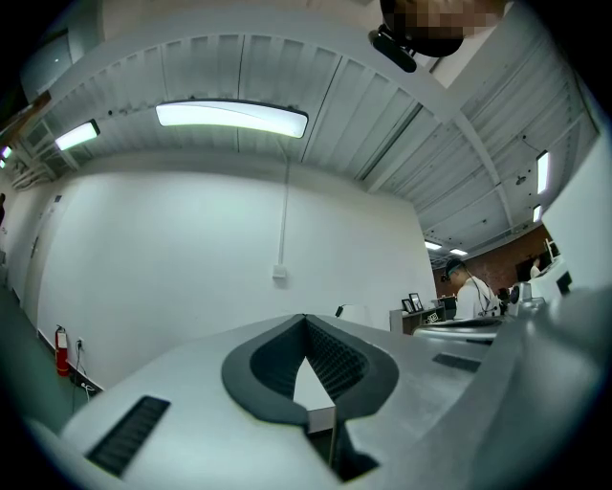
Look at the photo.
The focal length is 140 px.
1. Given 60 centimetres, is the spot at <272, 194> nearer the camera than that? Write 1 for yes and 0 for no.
0
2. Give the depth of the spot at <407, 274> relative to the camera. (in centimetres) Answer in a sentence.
The spot at <407, 274> is at a depth of 135.1 centimetres.
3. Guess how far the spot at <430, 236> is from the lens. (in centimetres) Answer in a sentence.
The distance from the camera to the spot at <430, 236> is 281.7 centimetres.
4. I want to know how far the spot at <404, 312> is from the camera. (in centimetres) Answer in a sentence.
The z-distance from the camera to the spot at <404, 312> is 114.0 centimetres.
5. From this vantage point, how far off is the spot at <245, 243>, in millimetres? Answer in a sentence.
Seen from the camera, the spot at <245, 243> lies at a depth of 996 millimetres.
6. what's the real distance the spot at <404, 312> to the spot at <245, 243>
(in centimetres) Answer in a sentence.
Going straight from the spot at <404, 312> to the spot at <245, 243> covers 153.2 centimetres.
